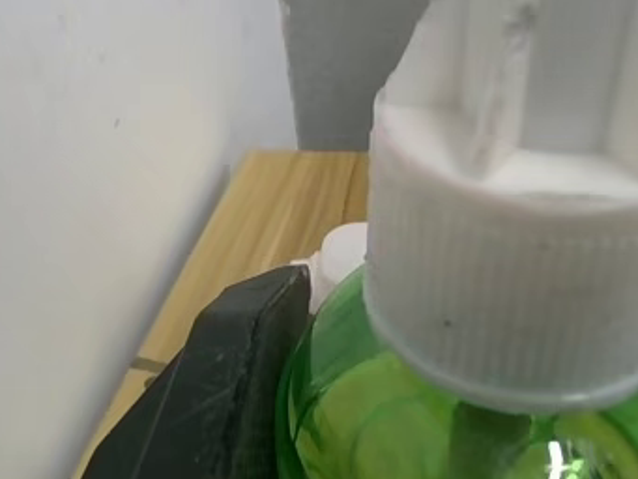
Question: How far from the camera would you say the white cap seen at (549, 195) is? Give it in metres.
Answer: That's 0.051 m.

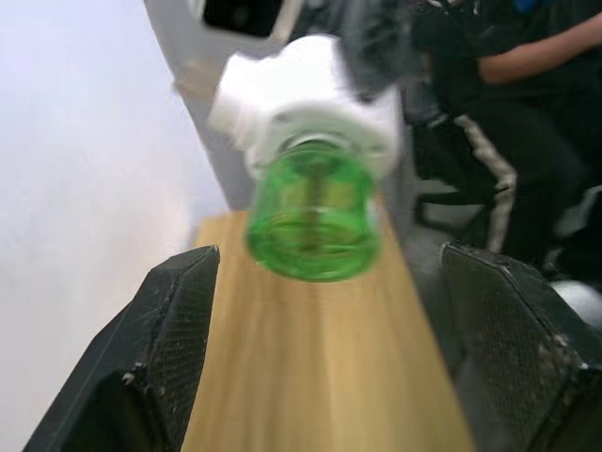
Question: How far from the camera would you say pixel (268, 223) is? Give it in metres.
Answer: That's 0.102 m.

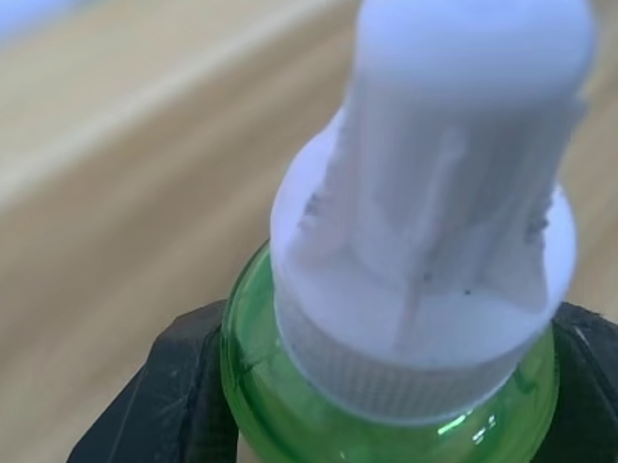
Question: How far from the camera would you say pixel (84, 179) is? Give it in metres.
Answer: That's 0.158 m.

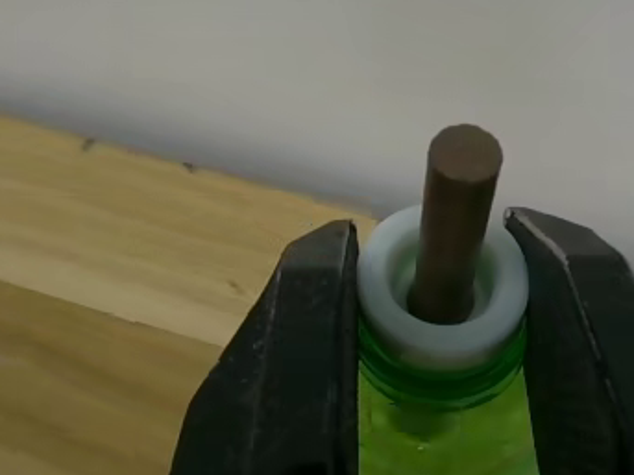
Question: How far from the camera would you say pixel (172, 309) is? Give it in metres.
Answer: That's 0.198 m.

